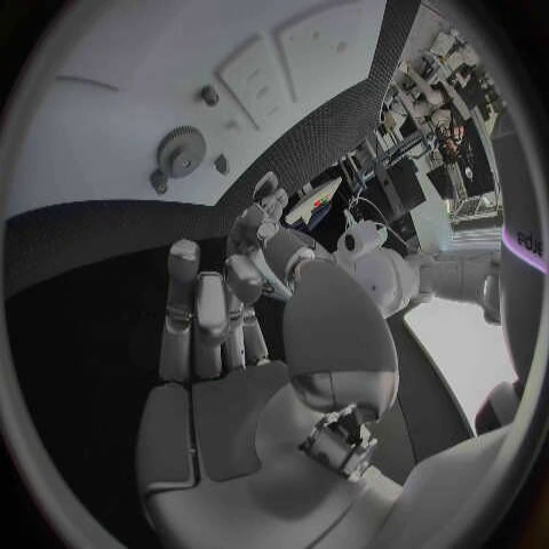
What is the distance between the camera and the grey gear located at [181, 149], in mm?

130 mm

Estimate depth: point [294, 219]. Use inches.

70.6 in

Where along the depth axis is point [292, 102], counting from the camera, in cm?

17.0 cm

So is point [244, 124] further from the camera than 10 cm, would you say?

yep

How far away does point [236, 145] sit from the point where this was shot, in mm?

200 mm

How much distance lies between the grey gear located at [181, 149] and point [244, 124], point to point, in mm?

91 mm

